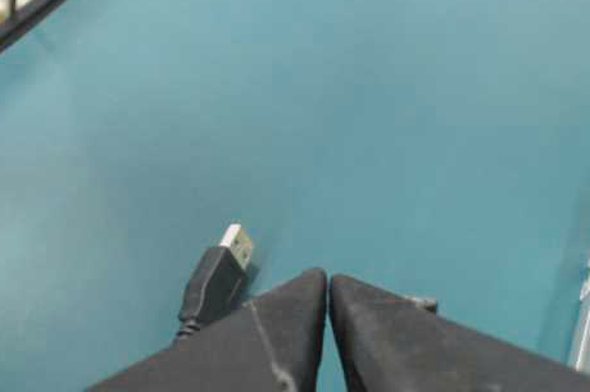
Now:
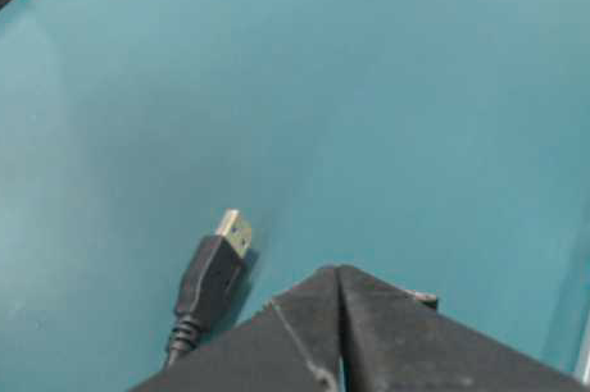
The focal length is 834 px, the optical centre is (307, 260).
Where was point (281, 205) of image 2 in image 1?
[280, 225]
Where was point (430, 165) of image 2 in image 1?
[421, 192]
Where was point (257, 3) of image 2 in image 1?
[256, 43]
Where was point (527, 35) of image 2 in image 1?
[511, 77]
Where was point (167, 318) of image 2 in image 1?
[171, 323]
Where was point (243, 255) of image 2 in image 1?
[244, 267]
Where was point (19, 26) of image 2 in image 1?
[32, 58]
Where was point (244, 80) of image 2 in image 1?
[244, 111]
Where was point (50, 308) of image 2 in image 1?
[58, 314]
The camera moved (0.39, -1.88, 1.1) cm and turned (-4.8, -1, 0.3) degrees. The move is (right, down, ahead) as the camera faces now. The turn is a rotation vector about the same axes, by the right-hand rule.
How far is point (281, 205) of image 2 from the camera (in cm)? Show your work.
Match in image 1: (280, 225)
Lens distortion: small
Without the rotation = (280, 225) rotated by (4.8, 1, -0.3) degrees = (294, 155)
Parallax in y = 155 − 205 = -50 px
Pixels from centre = 155 − 260 = -105 px
Depth = (focal length × move down − pixels from centre × move ahead) / parallax = (834 × (-1.88) − (-105) × 1.1) / (-50) = (-1567.92 − (-115.5)) / (-50) = -1452.42 / (-50) = 29.0 cm
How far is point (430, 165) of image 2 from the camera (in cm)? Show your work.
Match in image 1: (421, 192)
Lens distortion: small
Without the rotation = (421, 192) rotated by (4.8, 1, -0.3) degrees = (437, 120)
Parallax in y = 120 − 165 = -45 px
Pixels from centre = 120 − 260 = -140 px
Depth = (focal length × move down − pixels from centre × move ahead) / parallax = (834 × (-1.88) − (-140) × 1.1) / (-45) = (-1567.92 − (-154)) / (-45) = -1413.92 / (-45) = 31.4 cm
